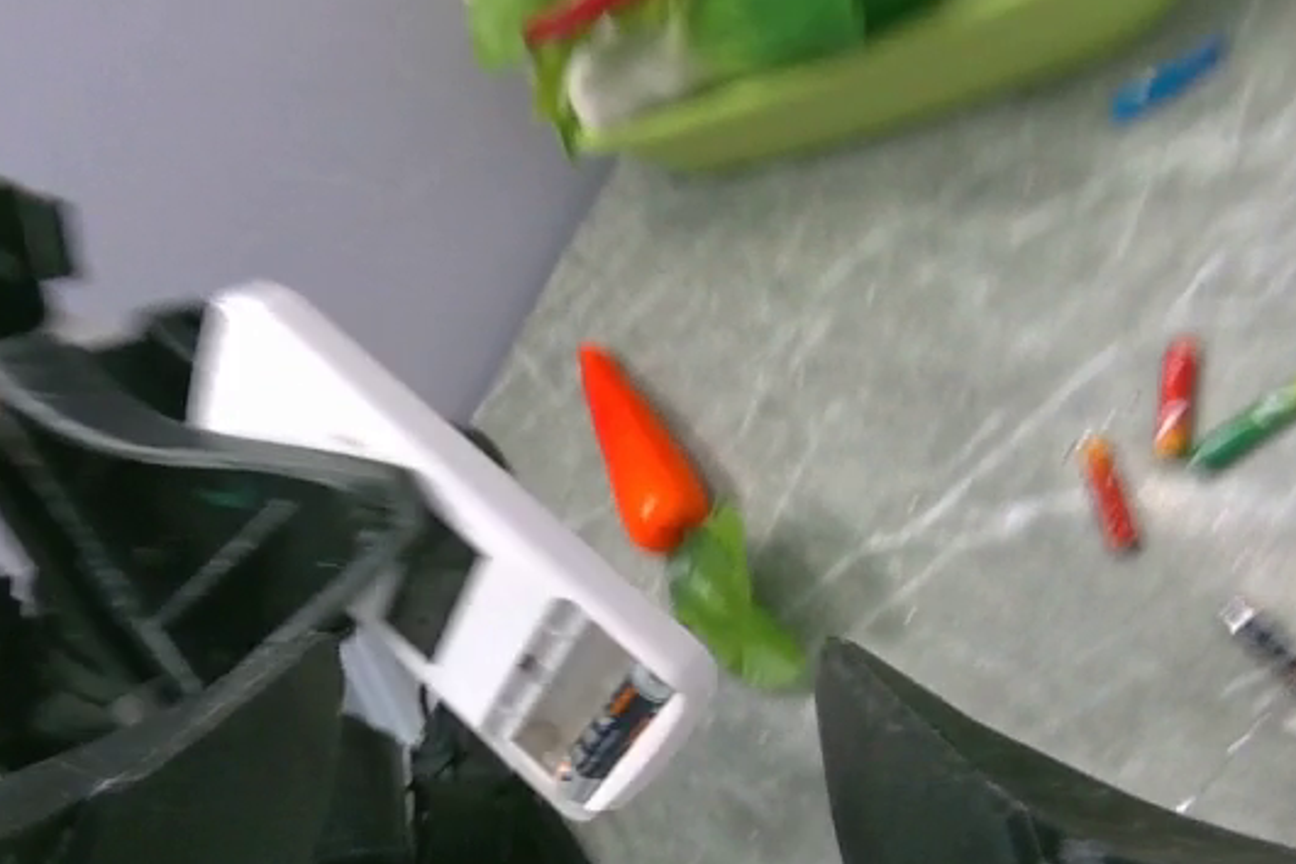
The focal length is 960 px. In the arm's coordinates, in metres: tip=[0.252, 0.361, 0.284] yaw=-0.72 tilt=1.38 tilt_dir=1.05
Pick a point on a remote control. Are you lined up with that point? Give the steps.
Remote control: pixel (521, 582)
Where the gripper would land, going straight down: (1175, 824)
Gap right in the image ≈ -0.031 m
Gap up in the image ≈ 0.025 m
Image right, in the arm's axes = (cos(yaw), sin(yaw)) = (cos(-0.72), sin(-0.72)) = (0.752, -0.659)
Image up, in the arm's axes = (-sin(yaw), cos(yaw)) = (0.659, 0.752)
Move = gap right * image right + gap up * image up = -0.031 * (0.752, -0.659) + 0.025 * (0.659, 0.752) = (-0.007, 0.039) m
Goal = tip + move = (0.252, 0.361) + (-0.007, 0.039) = (0.245, 0.400) m
Distance to move = sqrt((-0.007)^2 + 0.039^2) = 0.040 m
Lined up (within 0.02 m)? 0.040 >= 0.02, so no
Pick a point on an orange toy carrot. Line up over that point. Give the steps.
Orange toy carrot: pixel (640, 462)
Where the gripper would land, going straight down: (1175, 824)
Gap right in the image ≈ -0.202 m
Gap up in the image ≈ 0.200 m
Image right, in the arm's axes = (cos(yaw), sin(yaw)) = (cos(-0.72), sin(-0.72)) = (0.752, -0.659)
Image up, in the arm's axes = (-sin(yaw), cos(yaw)) = (0.659, 0.752)
Move = gap right * image right + gap up * image up = -0.202 * (0.752, -0.659) + 0.200 * (0.659, 0.752) = (-0.020, 0.284) m
Goal = tip + move = (0.252, 0.361) + (-0.020, 0.284) = (0.232, 0.645) m
Distance to move = sqrt((-0.020)^2 + 0.284^2) = 0.285 m
Already lined up (within 0.02 m)? 0.285 >= 0.02, so no
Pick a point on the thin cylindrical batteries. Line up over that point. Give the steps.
Thin cylindrical batteries: pixel (1104, 494)
Where the gripper would land, going straight down: (1175, 824)
Gap right in the image ≈ 0.004 m
Gap up in the image ≈ 0.118 m
Image right, in the arm's axes = (cos(yaw), sin(yaw)) = (cos(-0.72), sin(-0.72)) = (0.752, -0.659)
Image up, in the arm's axes = (-sin(yaw), cos(yaw)) = (0.659, 0.752)
Move = gap right * image right + gap up * image up = 0.004 * (0.752, -0.659) + 0.118 * (0.659, 0.752) = (0.081, 0.086) m
Goal = tip + move = (0.252, 0.361) + (0.081, 0.086) = (0.333, 0.447) m
Distance to move = sqrt(0.081^2 + 0.086^2) = 0.118 m
Already lined up (within 0.02 m)? 0.118 >= 0.02, so no
